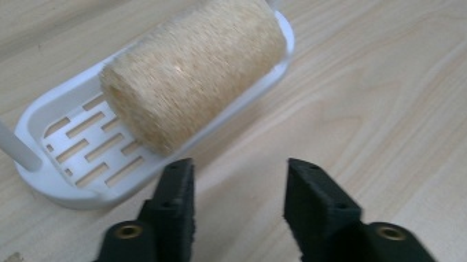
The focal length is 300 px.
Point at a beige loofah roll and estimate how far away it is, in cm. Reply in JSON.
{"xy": [197, 62], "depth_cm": 13.0}
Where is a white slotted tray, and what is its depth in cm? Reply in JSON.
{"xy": [98, 168], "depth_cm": 14.9}
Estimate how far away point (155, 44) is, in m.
0.127
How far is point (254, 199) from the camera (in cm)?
14.8
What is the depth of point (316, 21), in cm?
20.5
